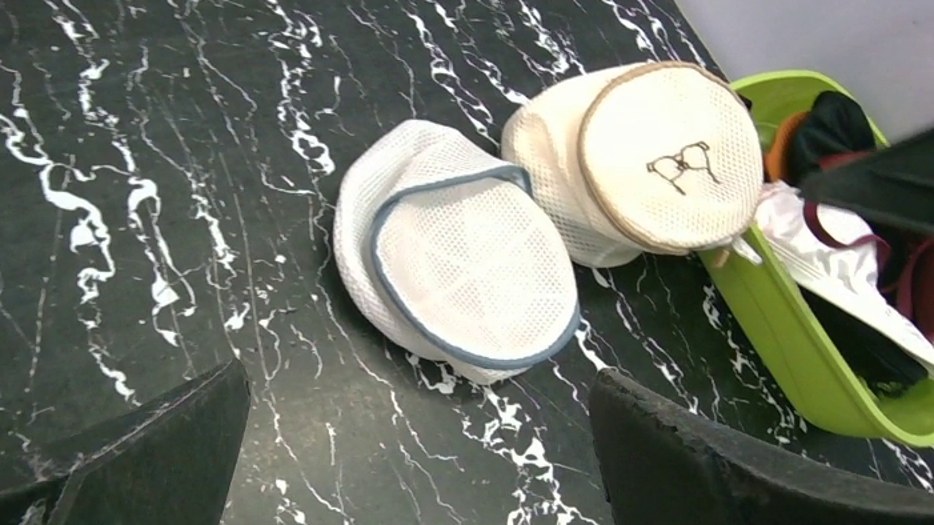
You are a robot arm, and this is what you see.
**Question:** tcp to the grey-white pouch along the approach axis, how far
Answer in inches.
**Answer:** 8.6 in from the fingertips.

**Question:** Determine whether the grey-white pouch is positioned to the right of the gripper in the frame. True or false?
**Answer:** True.

